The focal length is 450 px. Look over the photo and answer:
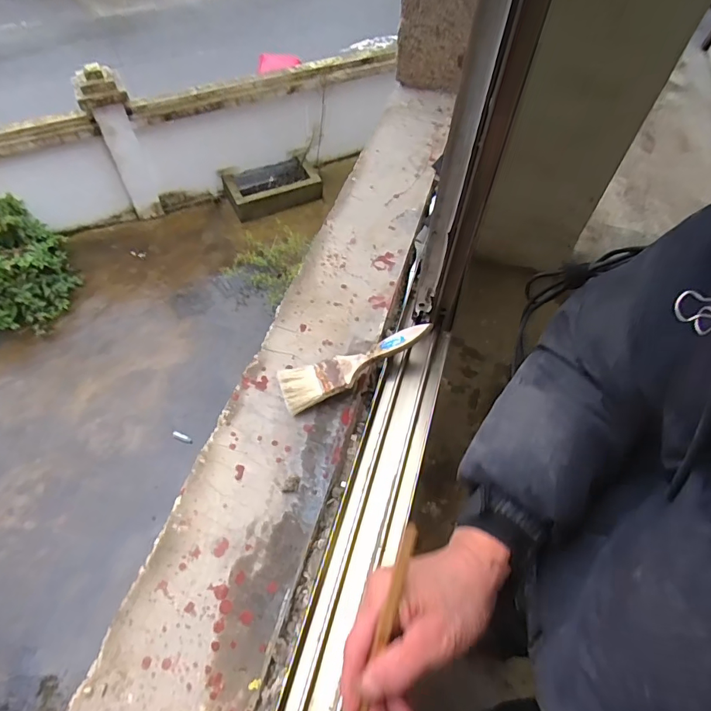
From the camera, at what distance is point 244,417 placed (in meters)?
0.512

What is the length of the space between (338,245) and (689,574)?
1.871 feet

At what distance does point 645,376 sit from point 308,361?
36.9 centimetres

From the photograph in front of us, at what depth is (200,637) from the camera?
0.393m

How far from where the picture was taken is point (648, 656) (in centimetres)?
21.7

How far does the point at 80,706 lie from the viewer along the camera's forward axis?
36.6 centimetres

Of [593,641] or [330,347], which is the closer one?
[593,641]

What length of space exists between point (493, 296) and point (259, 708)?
4.991 ft

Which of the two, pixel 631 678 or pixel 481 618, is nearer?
pixel 631 678

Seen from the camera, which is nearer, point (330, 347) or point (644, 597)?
point (644, 597)

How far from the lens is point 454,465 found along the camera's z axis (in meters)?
1.334

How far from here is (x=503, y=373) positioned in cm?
145.8

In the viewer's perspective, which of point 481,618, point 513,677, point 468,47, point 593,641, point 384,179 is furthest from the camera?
point 513,677

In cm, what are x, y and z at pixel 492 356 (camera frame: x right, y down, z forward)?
(47.4, 0.4, 158.2)

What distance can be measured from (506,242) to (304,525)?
1557 mm

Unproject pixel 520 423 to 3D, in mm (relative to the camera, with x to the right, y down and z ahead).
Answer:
(134, 55, 368)

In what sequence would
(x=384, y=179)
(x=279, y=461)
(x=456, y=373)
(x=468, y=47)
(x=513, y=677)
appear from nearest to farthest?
1. (x=279, y=461)
2. (x=384, y=179)
3. (x=468, y=47)
4. (x=513, y=677)
5. (x=456, y=373)

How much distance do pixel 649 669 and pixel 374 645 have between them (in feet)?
0.530

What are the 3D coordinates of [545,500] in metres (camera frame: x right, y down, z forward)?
(0.142, 0.108, 0.337)

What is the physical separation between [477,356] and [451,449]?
39.0cm

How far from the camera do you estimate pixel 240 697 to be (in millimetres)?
369

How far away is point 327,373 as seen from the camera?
1.718 ft

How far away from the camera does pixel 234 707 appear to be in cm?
36.4
